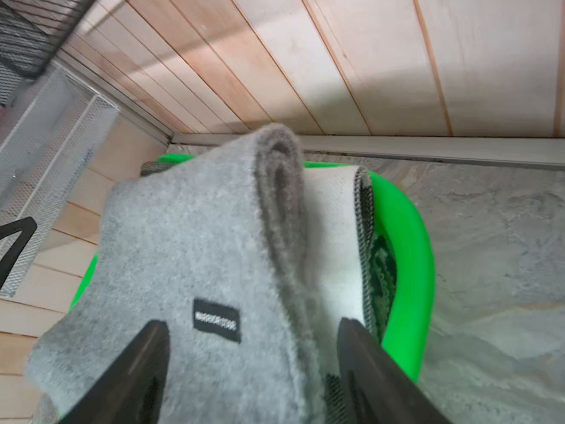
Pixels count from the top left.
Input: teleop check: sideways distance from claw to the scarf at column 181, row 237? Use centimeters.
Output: Roughly 5.9 centimeters left for the scarf at column 181, row 237.
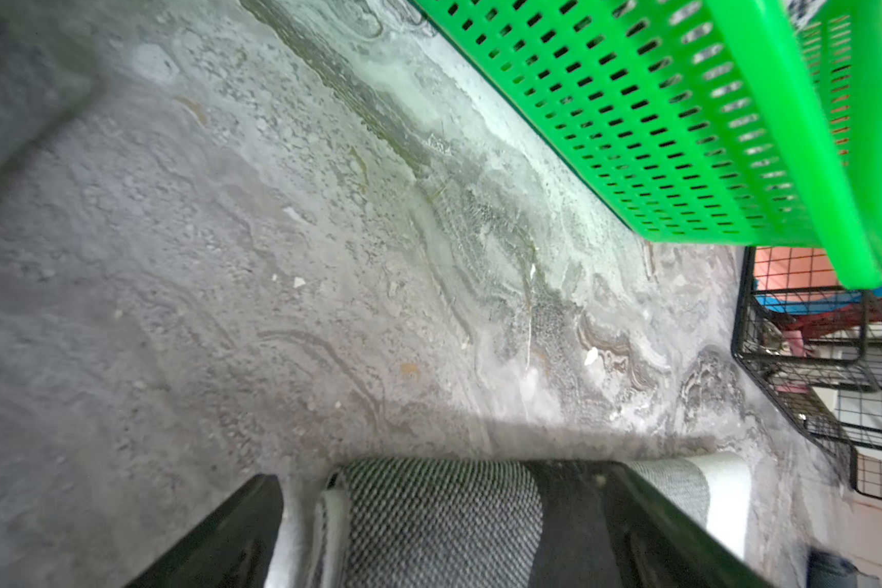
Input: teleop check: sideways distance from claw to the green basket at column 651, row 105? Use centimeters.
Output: Roughly 7.6 centimeters right for the green basket at column 651, row 105.
